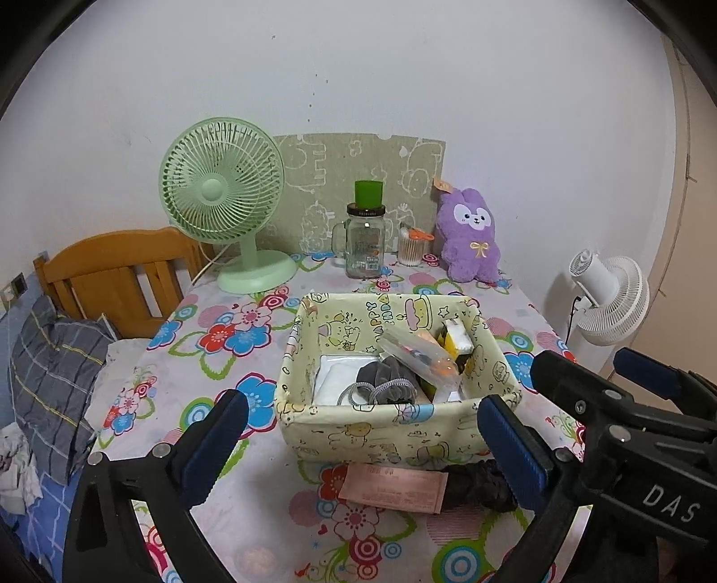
**If I'm looking through this camera, how far away is the basket at (395, 430)? Give it in centimeters. Leave out the unit.**
19.9

**If I'm looking through this camera, how far away is the spot at pixel (540, 346)? Give it in centimeters. Leave out the unit.**
38.4

**If I'm looking through this camera, how far away is the spot at pixel (328, 82)? Give it in centimeters. Leave out the unit.**
42.8

**If I'm looking through this camera, how far away is the spot at pixel (537, 176)? Give it in centimeters. Leave out the unit.**
55.3

**If I'm looking through this camera, how far away is the spot at pixel (492, 350)? Give it in centimeters. Leave out the unit.**
24.1

**If I'm looking through this camera, how far away is the spot at pixel (562, 362)? Give it in centimeters. Leave out the unit.**
9.0

